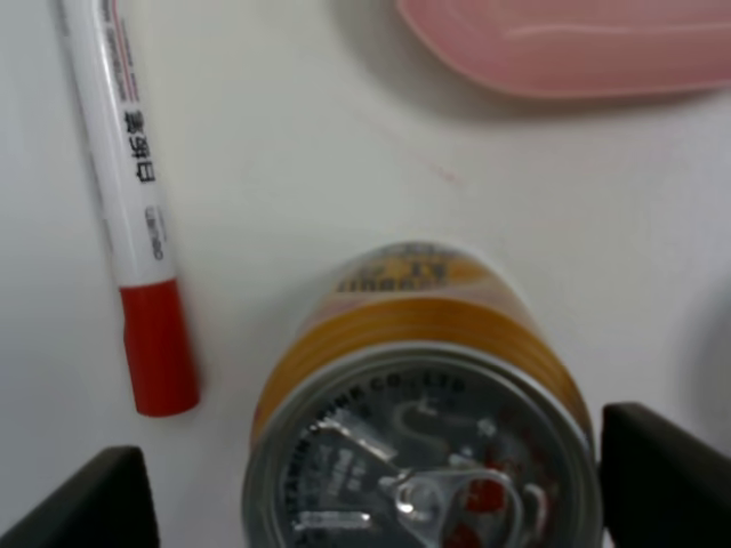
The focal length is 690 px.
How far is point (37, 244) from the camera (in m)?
0.22
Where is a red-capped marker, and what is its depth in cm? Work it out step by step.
Position in the image: (131, 218)
Edges: (103, 210), (160, 199)
Size in pixels = √((160 − 103)² + (210 − 199)²) = 58 px
Real size ≈ 1.6 cm
Depth = focal length × real size ÷ size in pixels = 690 × 1.6 ÷ 58 = 19.0 cm
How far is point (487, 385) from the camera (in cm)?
11.8
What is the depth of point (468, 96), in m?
0.20
